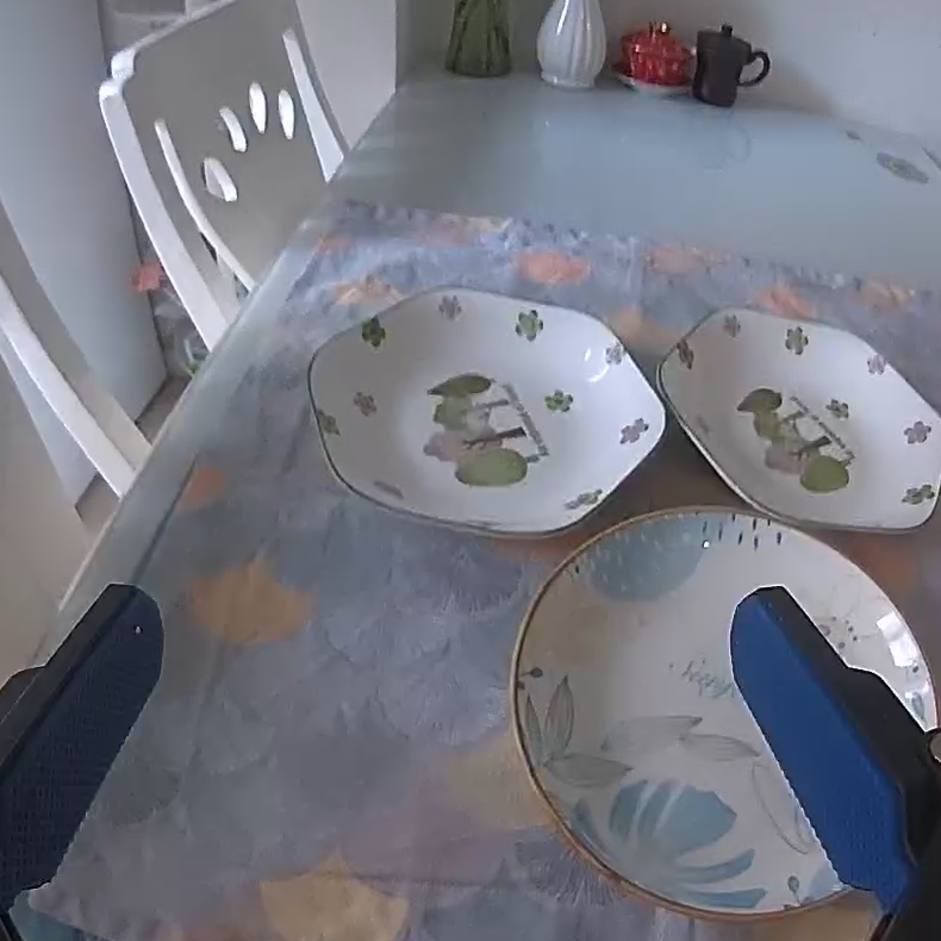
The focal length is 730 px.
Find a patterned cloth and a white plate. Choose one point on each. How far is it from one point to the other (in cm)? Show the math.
Patterned cloth: at (318, 810), depth ≈ 26.1 cm
White plate: at (463, 406), depth ≈ 44.5 cm
Gap in the image plane ≈ 17.3 cm
Depth gap = 44.5 − 26.1 = 18.4 cm
Total distance = √(gap in the image plane² + depth gap²) = √(17.3² + 18.4²) = 25.3 cm
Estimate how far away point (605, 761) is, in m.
0.268
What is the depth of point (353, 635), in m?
0.326
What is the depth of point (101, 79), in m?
1.082
